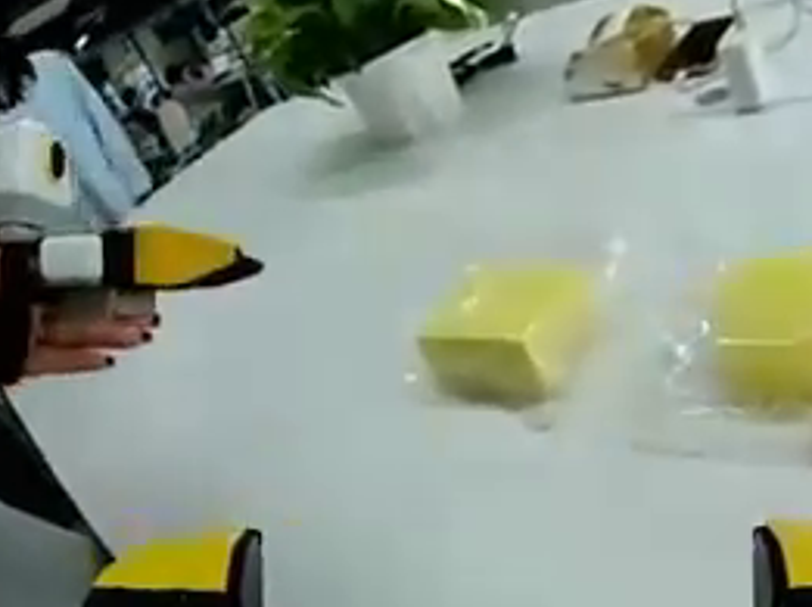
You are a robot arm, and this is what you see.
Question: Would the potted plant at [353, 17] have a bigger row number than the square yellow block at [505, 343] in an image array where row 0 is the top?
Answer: no

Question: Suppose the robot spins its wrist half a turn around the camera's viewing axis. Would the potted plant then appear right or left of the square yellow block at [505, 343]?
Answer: right

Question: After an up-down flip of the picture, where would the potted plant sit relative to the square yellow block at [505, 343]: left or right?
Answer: left

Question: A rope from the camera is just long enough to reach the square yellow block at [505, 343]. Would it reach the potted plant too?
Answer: no

